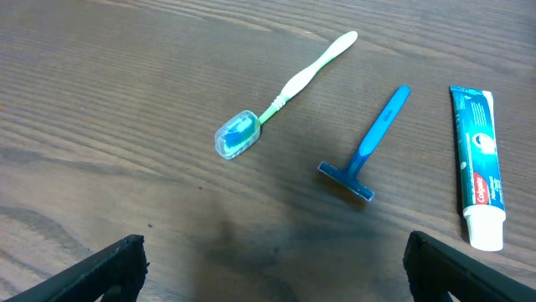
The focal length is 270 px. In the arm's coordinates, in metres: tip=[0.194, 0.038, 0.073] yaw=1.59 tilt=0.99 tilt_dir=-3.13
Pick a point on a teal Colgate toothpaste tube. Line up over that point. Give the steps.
Teal Colgate toothpaste tube: pixel (484, 214)
Spot straight below the gripper: (265, 276)
Error right in the picture ≈ 0.138 m
Error up in the picture ≈ 0.034 m
Picture right, in the arm's axes = (cos(yaw), sin(yaw)) = (cos(1.59), sin(1.59)) = (-0.019, 1.000)
Picture up, in the arm's axes = (-sin(yaw), cos(yaw)) = (-1.000, -0.019)
Move = error right · picture right + error up · picture up = 0.138 · (-0.019, 1.000) + 0.034 · (-1.000, -0.019) = (-0.037, 0.137) m
Goal = tip + move = (0.194, 0.038) + (-0.037, 0.137) = (0.157, 0.175) m
Distance to move = √((-0.037)² + 0.137²) = 0.142 m
Lined up before the move (within 0.02 m)? 0.142 ≥ 0.02, so no
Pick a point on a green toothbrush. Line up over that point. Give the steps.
Green toothbrush: pixel (237, 135)
Spot straight below the gripper: (265, 276)
Error right in the picture ≈ -0.021 m
Error up in the picture ≈ 0.090 m
Picture right, in the arm's axes = (cos(yaw), sin(yaw)) = (cos(1.59), sin(1.59)) = (-0.019, 1.000)
Picture up, in the arm's axes = (-sin(yaw), cos(yaw)) = (-1.000, -0.019)
Move = error right · picture right + error up · picture up = -0.021 · (-0.019, 1.000) + 0.090 · (-1.000, -0.019) = (-0.090, -0.023) m
Goal = tip + move = (0.194, 0.038) + (-0.090, -0.023) = (0.104, 0.015) m
Distance to move = √((-0.090)² + (-0.023)²) = 0.093 m
Lined up before the move (within 0.02 m)? 0.093 ≥ 0.02, so no
